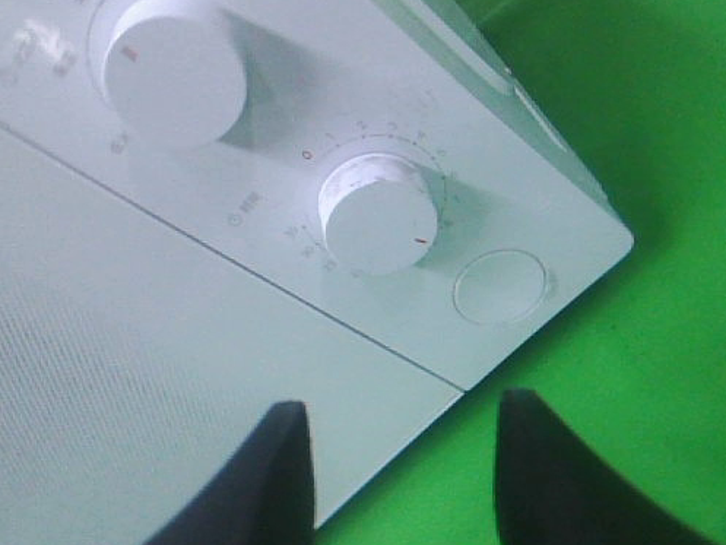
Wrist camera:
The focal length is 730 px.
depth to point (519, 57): 449 mm.
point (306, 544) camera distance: 110 mm.
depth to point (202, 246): 245 mm.
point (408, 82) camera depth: 215 mm.
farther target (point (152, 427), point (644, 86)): Point (644, 86).
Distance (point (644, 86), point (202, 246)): 229 mm.
